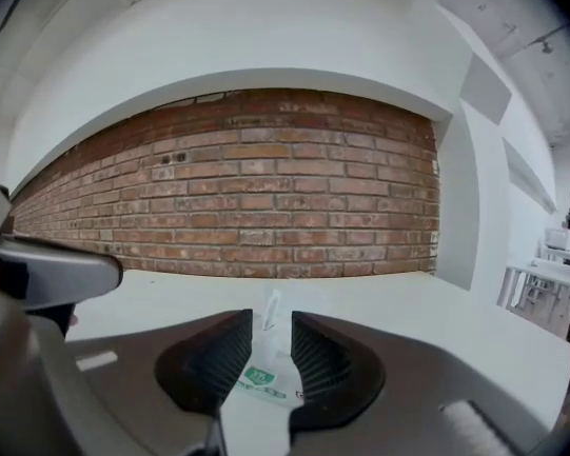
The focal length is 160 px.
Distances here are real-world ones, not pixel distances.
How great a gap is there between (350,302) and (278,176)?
422 millimetres

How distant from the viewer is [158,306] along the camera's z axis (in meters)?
0.285

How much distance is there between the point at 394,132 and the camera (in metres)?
0.509

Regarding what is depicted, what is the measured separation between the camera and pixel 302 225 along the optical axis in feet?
1.687

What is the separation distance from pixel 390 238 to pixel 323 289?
0.324 metres

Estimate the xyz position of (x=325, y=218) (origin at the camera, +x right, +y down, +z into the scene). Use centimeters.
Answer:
(13.2, -3.2, 51.7)

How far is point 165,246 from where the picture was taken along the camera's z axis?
492mm

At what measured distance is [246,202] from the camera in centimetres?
50.0

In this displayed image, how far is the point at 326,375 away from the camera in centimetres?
6.1

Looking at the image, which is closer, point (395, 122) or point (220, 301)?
point (220, 301)

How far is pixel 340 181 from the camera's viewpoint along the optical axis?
1.678 ft

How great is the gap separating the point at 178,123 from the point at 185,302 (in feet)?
2.017

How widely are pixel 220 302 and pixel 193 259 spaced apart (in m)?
0.242

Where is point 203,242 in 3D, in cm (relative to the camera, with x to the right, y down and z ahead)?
(-27.7, 4.9, 50.0)

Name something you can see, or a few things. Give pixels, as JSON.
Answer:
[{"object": "wipe", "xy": [272, 306]}]

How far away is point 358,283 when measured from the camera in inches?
18.50

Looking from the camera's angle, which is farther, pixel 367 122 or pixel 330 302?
pixel 367 122
